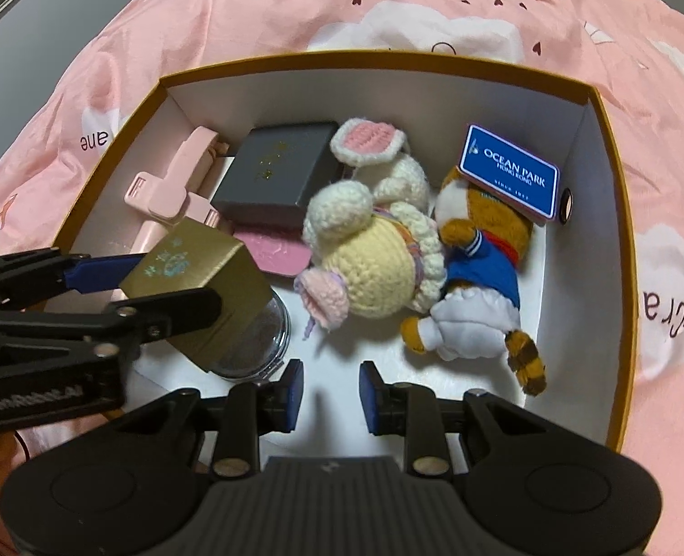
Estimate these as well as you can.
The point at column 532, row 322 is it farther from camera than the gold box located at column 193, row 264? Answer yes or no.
Yes.
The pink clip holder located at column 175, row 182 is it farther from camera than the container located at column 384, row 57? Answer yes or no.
Yes.
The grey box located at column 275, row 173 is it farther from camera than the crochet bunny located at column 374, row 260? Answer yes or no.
Yes.
